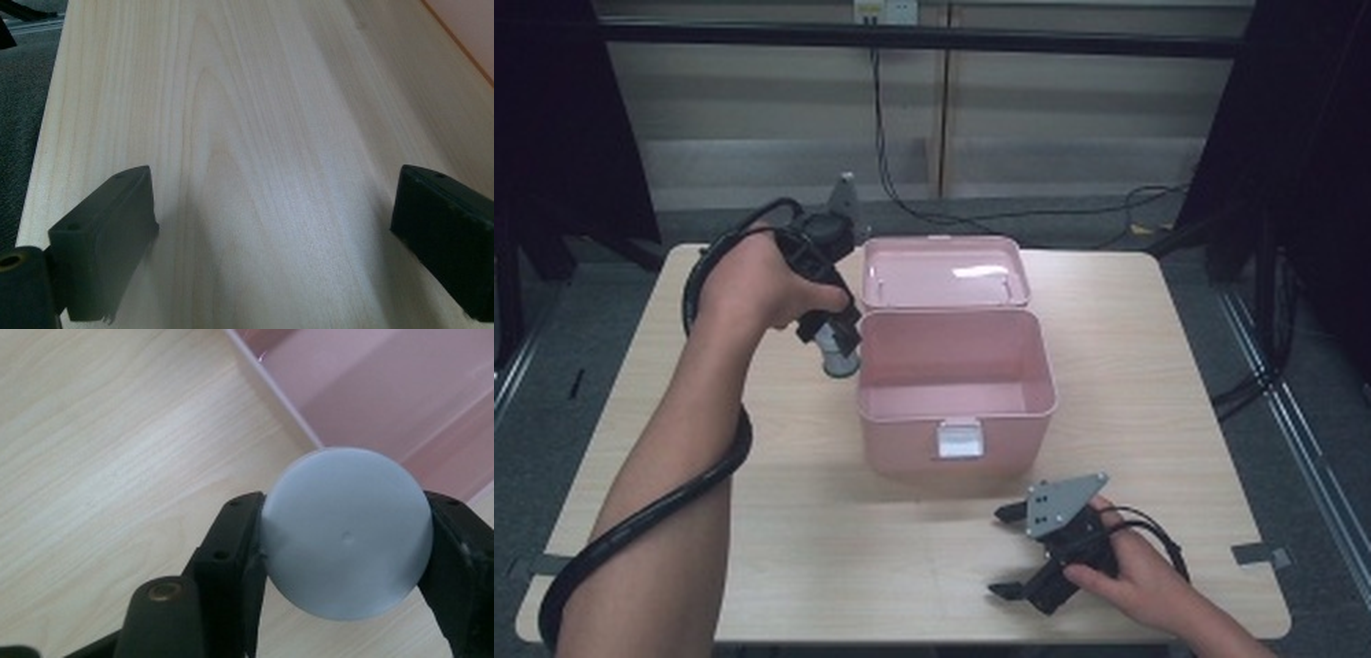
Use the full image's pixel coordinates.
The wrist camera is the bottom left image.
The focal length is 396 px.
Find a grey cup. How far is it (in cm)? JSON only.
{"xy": [345, 531], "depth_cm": 9.0}
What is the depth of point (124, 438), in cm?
28.4
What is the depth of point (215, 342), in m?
0.282
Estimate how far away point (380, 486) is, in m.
0.090
